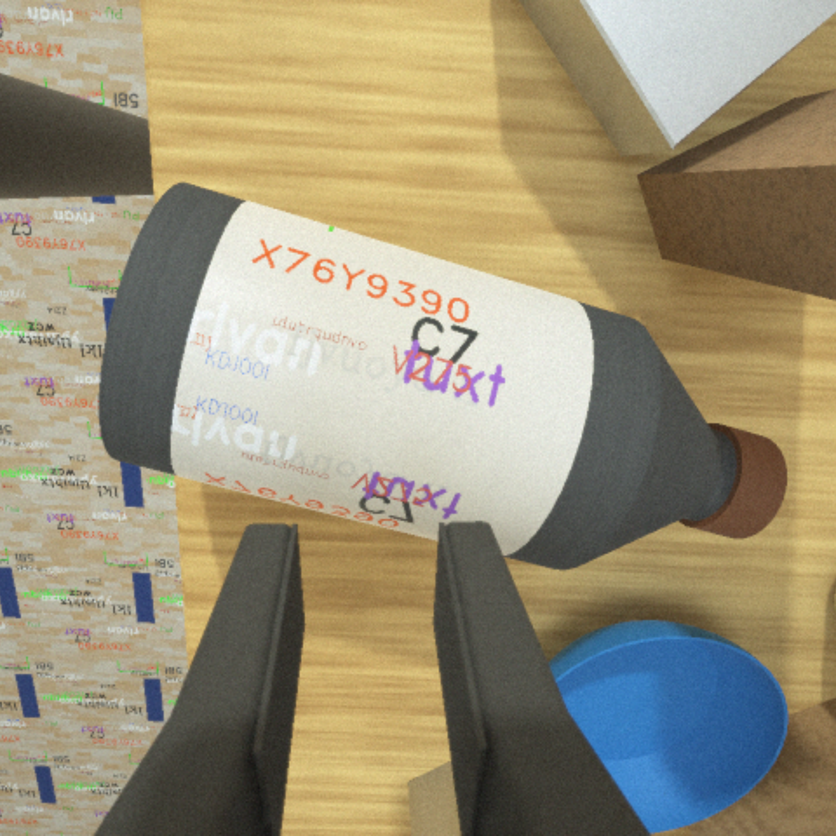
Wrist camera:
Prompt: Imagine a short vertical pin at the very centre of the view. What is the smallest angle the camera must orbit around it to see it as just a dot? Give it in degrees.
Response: 22

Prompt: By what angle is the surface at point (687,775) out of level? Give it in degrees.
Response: 57

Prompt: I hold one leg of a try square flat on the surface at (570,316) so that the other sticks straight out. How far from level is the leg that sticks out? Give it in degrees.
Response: 21

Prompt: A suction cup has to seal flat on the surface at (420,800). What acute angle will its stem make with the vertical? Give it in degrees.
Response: 90

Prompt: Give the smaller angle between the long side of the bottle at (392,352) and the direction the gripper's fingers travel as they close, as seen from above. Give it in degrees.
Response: 16

